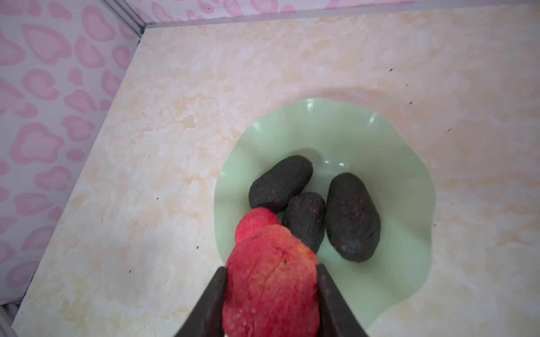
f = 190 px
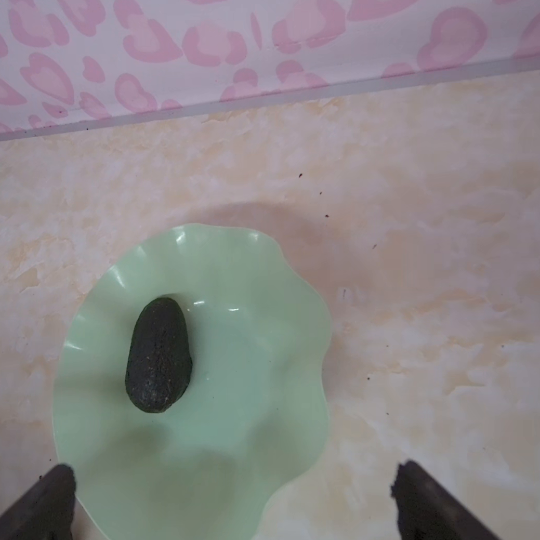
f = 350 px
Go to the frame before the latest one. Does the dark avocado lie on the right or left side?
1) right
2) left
1) right
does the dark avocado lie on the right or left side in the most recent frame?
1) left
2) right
1) left
